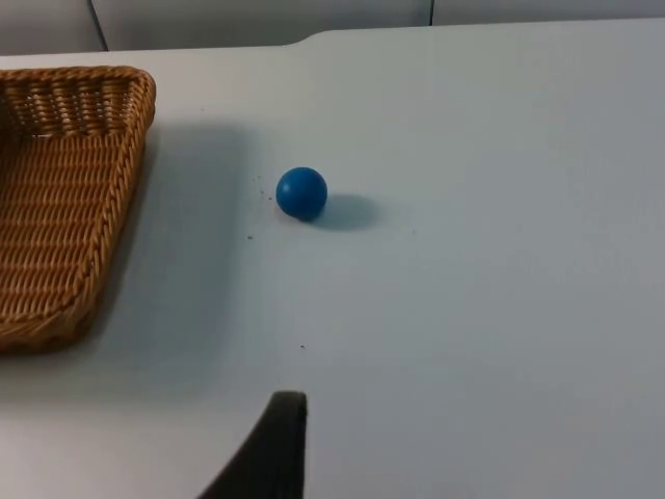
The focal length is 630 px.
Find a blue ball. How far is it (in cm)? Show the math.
Pixel: (301, 194)
Endpoints: (278, 183), (326, 202)
Apparent size = √((326 − 278)² + (202 − 183)²) = 52 px
Real size ≈ 4.2 cm
Depth = focal length × real size ÷ apparent size = 630 × 4.2 ÷ 52 = 50.9 cm
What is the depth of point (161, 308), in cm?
47.4
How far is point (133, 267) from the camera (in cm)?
50.3
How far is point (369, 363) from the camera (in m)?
0.43
